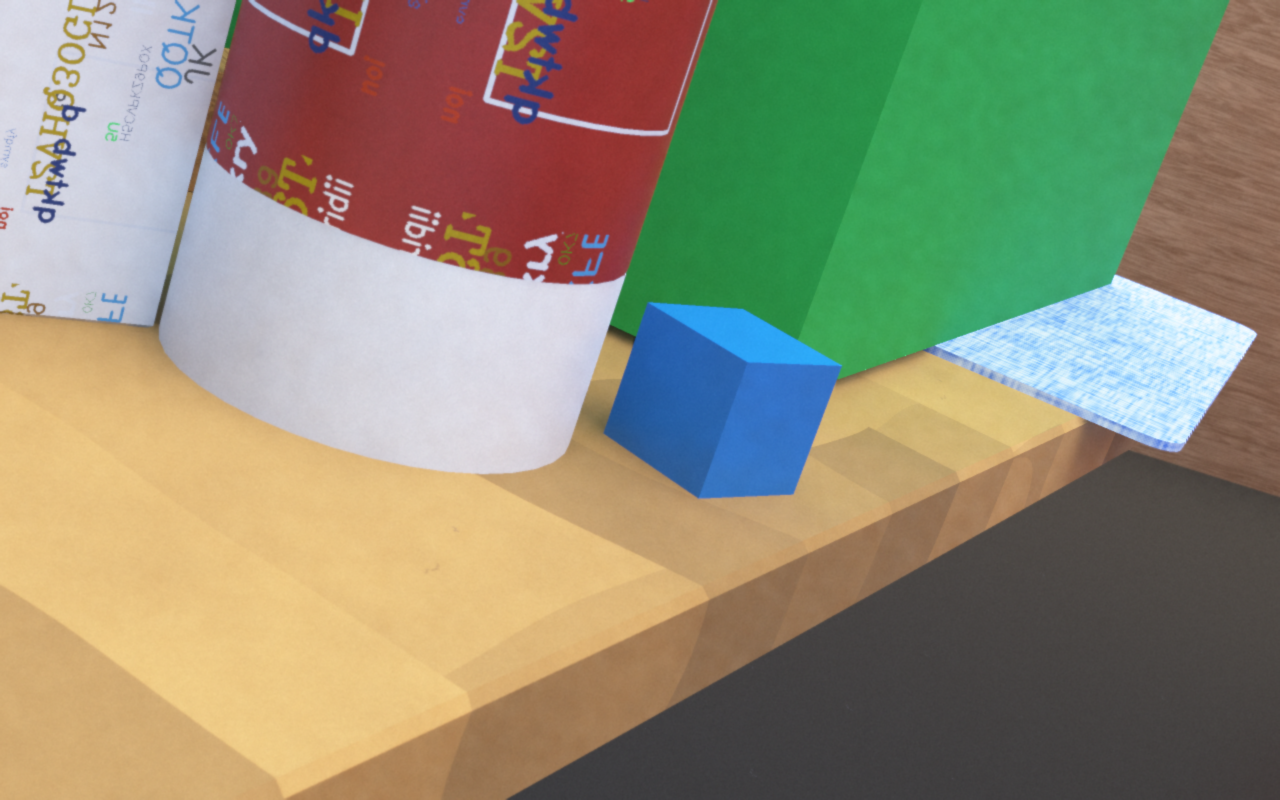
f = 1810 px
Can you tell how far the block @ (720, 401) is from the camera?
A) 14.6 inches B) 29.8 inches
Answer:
A) 14.6 inches
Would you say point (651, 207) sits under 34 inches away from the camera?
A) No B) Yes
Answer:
B) Yes
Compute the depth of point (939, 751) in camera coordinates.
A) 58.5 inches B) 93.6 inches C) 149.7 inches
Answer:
B) 93.6 inches
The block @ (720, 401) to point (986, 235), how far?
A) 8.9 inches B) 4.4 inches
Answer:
A) 8.9 inches
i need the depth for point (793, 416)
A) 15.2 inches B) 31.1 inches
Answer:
A) 15.2 inches
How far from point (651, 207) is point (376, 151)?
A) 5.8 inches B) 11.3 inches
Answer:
A) 5.8 inches
